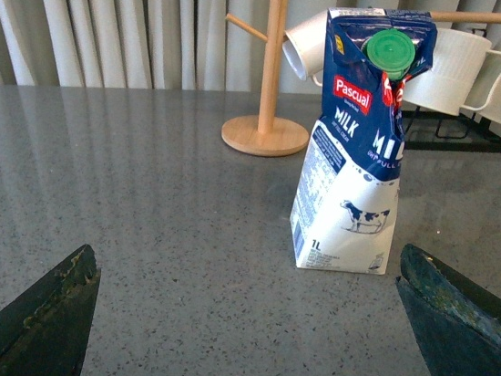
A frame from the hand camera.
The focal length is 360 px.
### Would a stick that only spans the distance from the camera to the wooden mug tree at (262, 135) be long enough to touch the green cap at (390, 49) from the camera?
yes

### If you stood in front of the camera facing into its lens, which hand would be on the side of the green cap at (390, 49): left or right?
left

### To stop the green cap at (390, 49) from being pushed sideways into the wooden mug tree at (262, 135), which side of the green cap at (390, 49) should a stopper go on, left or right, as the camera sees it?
left

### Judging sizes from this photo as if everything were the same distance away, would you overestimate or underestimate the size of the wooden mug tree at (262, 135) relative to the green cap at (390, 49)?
underestimate

